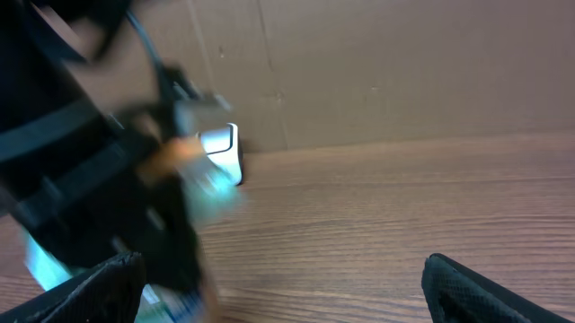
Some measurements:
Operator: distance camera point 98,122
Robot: ~5.6 inches
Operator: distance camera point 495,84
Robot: ~19.8 inches
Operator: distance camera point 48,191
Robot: ~5.0 inches
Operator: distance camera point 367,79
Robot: ~21.6 inches
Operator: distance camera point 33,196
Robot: ~5.0 inches
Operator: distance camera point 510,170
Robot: ~17.0 inches
